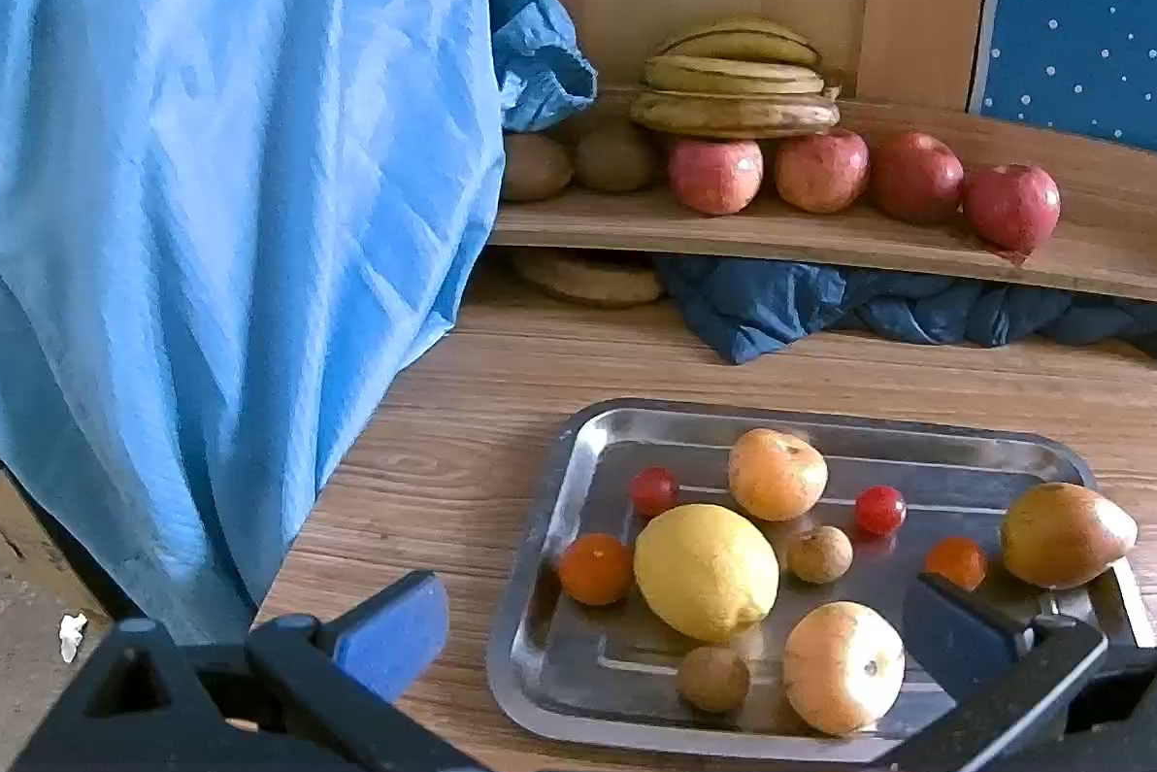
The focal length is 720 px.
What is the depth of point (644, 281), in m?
0.49
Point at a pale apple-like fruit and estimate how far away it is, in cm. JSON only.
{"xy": [843, 665], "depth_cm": 24.6}
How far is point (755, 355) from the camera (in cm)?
45.9
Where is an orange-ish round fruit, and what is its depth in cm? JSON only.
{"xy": [777, 474], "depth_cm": 33.3}
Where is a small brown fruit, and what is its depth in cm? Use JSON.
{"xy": [714, 678], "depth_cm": 26.5}
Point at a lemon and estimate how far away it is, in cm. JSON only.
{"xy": [705, 571], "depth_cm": 27.3}
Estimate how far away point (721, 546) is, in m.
0.28
